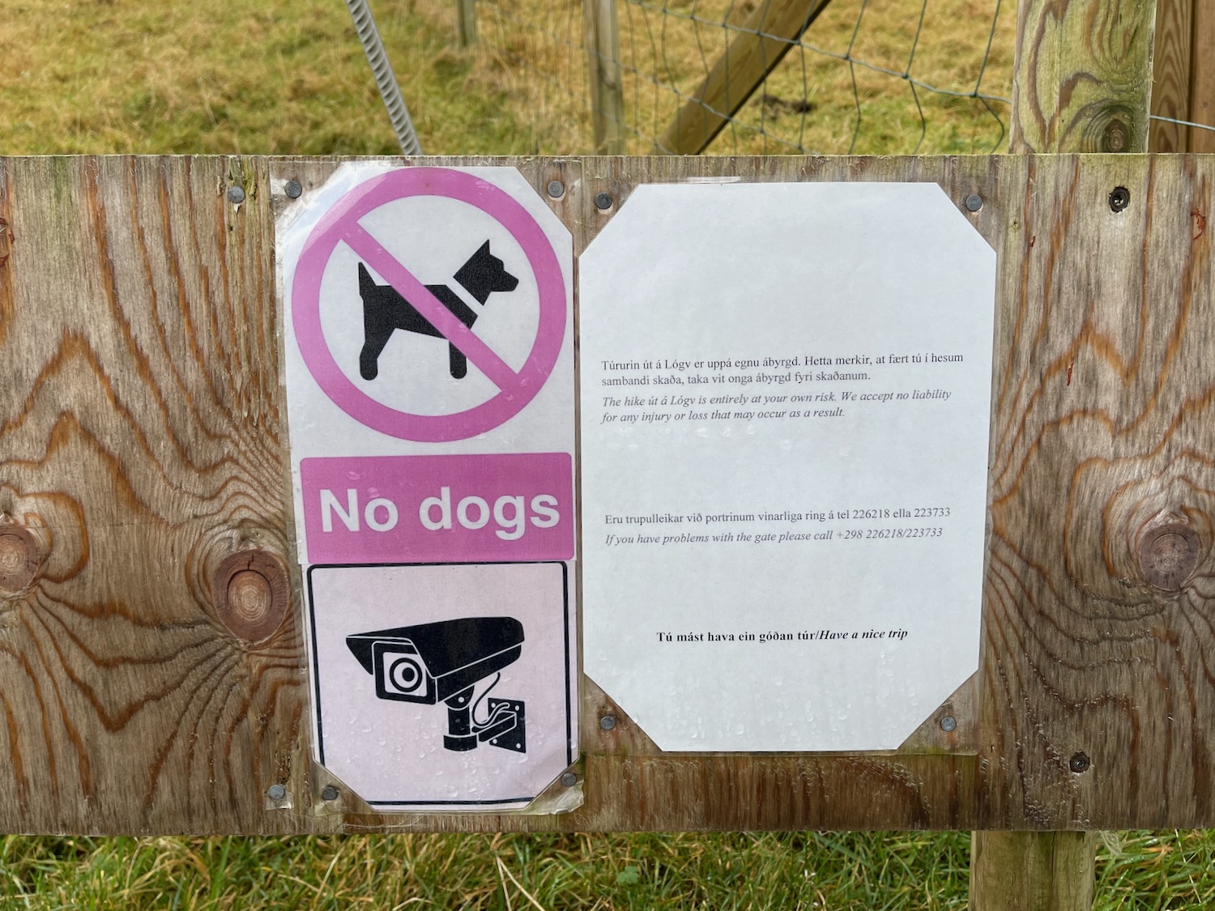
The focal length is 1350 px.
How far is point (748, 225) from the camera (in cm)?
68.6
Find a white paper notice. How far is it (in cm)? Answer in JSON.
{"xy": [784, 461], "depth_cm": 70.3}
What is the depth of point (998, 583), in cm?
71.6
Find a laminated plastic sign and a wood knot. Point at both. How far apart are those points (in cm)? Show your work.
Laminated plastic sign: at (436, 480), depth ≈ 70.5 cm
Wood knot: at (252, 594), depth ≈ 71.7 cm
Difference in the image plane ≈ 11.7 cm
Depth difference = 71.7 - 70.5 = 1.2 cm
Distance = sqrt(difference in the image plane^2 + depth difference^2) = sqrt(11.7^2 + 1.2^2) = 11.8 cm
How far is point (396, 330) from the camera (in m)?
0.69
